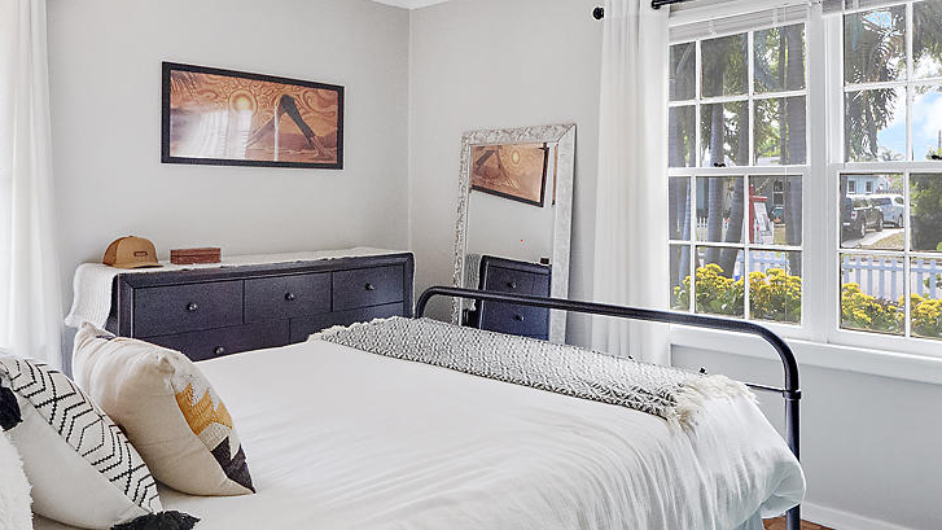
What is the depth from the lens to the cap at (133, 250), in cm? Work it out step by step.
Opposite edges: (102, 257), (158, 257)
Real size across the view ≈ 22.9 cm
Size in the image = 158 - 102 = 56 px
Focal length ≈ 670 px
Distance from the camera = focal length · real size / size in the image = 670 · 22.9 / 56 = 274.0 cm
